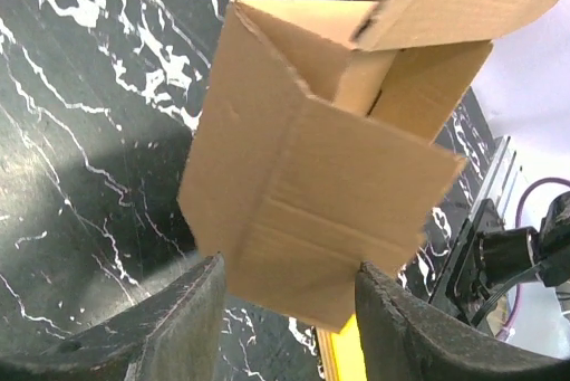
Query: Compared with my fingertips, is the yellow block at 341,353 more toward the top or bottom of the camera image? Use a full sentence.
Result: The yellow block at 341,353 is nearer the bottom of the camera image than the fingertips.
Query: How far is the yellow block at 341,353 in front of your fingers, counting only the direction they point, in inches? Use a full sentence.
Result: The axial distance from the jaws to the yellow block at 341,353 is 1.3 in.
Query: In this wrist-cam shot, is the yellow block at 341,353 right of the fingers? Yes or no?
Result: Yes
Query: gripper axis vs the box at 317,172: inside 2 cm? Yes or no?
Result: No
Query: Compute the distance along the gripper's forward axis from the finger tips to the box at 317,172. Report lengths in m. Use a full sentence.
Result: The axial distance from the jaws to the box at 317,172 is 0.013 m.
